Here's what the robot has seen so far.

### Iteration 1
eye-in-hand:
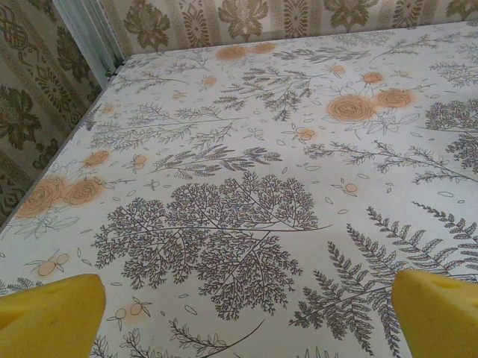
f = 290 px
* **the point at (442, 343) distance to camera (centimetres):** 7.1
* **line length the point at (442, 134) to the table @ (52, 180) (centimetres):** 32.9
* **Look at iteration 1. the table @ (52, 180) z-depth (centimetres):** 25.8
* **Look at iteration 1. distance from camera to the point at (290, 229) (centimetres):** 18.9

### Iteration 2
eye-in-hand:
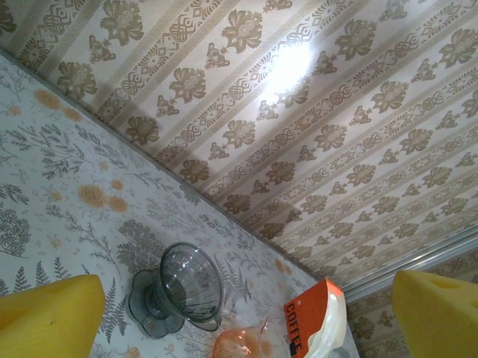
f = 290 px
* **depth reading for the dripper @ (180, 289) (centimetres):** 41.0
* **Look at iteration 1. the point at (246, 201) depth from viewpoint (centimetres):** 20.9
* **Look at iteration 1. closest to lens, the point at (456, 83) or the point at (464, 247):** point at (464, 247)

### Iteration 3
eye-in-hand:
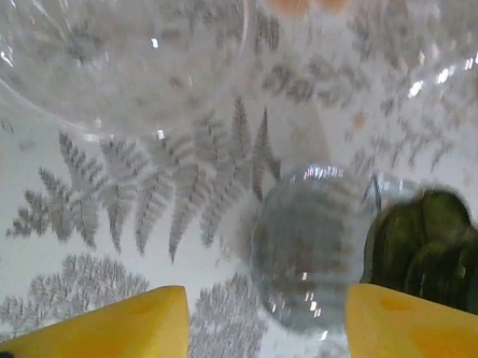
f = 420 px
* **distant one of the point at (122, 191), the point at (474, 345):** point at (122, 191)

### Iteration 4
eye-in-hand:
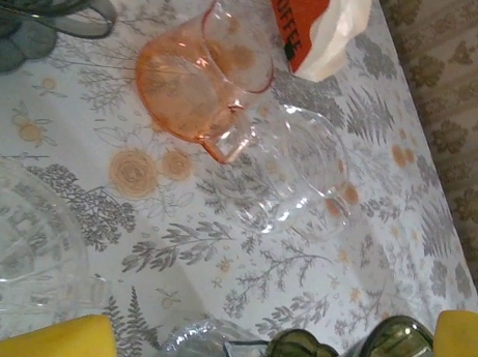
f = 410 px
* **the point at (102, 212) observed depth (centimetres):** 30.2
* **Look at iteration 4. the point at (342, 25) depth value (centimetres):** 46.6
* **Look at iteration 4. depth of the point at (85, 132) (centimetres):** 31.1
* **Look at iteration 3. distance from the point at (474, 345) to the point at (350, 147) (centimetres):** 25.3
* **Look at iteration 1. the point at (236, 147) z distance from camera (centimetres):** 24.9
